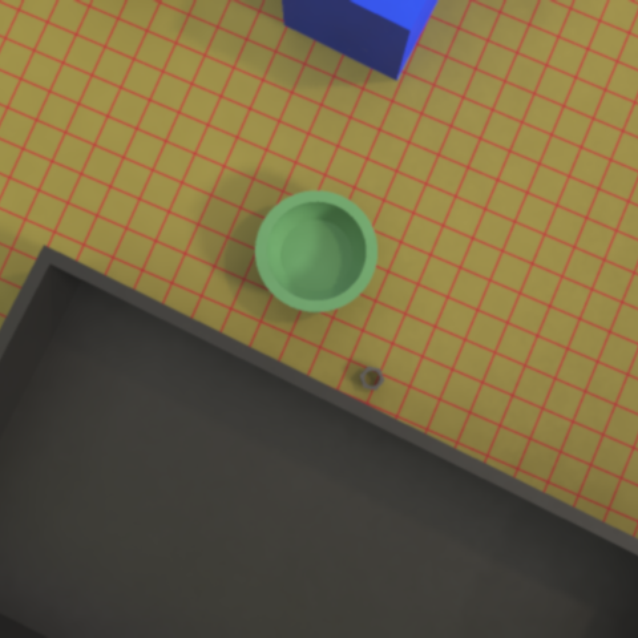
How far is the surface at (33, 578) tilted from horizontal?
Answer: ~0°
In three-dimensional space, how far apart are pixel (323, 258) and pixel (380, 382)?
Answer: ~6.1 cm
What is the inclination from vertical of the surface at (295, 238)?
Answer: ~89°
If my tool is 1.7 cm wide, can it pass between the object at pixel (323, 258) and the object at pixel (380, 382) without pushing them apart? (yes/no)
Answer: Yes
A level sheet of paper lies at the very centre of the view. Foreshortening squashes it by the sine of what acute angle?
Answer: ~86°
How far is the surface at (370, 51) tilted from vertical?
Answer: ~0°
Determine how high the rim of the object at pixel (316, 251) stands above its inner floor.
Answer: ~1.3 cm
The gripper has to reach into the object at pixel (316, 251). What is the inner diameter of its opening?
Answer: ~4.3 cm
